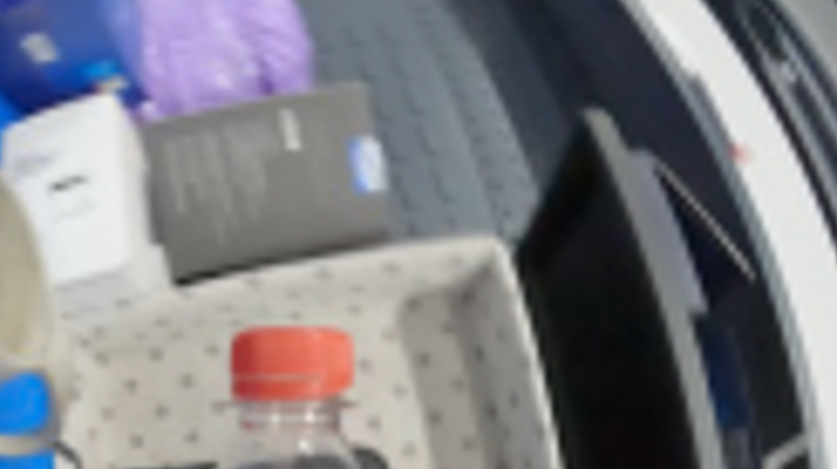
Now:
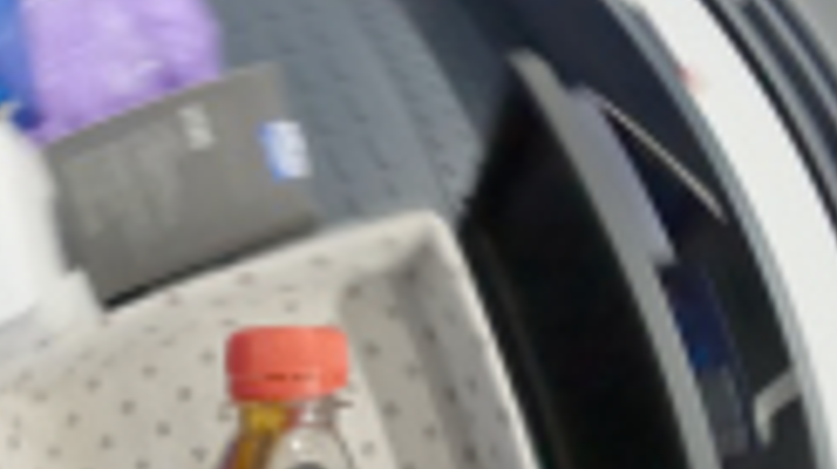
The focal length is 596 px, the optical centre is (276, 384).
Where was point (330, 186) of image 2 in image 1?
[396, 209]
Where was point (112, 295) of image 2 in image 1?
[186, 274]
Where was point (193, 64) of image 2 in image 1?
[288, 74]
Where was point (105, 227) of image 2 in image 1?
[192, 209]
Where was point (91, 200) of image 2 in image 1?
[183, 182]
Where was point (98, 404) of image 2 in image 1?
[159, 374]
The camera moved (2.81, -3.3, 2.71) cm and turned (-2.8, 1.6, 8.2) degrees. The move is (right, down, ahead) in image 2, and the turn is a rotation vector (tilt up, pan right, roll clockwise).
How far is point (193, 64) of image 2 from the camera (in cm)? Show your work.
In image 1: (288, 74)
Lens distortion: too large to triangulate
Depth ≈ 45.2 cm
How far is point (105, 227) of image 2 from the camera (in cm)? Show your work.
In image 1: (192, 209)
Lens distortion: too large to triangulate
Depth ≈ 43.1 cm
